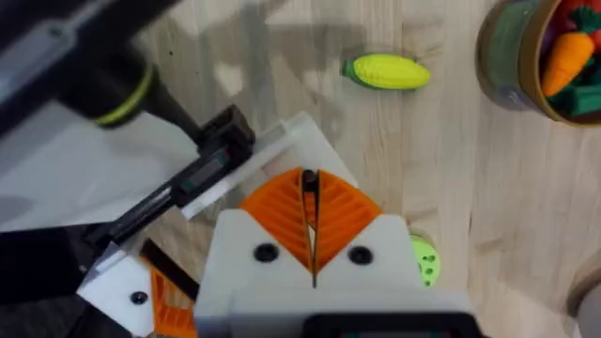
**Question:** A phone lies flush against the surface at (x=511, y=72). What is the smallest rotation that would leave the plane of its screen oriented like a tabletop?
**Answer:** Approximately 85°.

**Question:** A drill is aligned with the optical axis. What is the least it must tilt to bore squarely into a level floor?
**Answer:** Approximately 21°.

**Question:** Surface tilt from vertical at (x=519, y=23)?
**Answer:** Approximately 5°.

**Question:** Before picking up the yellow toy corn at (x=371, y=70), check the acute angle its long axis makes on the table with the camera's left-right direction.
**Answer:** Approximately 1°.

